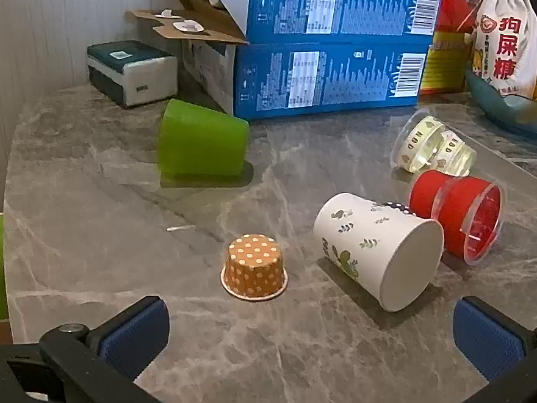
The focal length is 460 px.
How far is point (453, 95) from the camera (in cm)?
78.2
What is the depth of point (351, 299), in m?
0.330
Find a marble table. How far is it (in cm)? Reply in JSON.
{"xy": [79, 191], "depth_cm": 40.7}
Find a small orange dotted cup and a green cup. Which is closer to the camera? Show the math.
Small orange dotted cup: pixel (254, 267), depth ~ 30.7 cm
Green cup: pixel (202, 147), depth ~ 42.0 cm
Compare the depths: 30.7 < 42.0
Closer to the camera: small orange dotted cup
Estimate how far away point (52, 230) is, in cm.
35.1
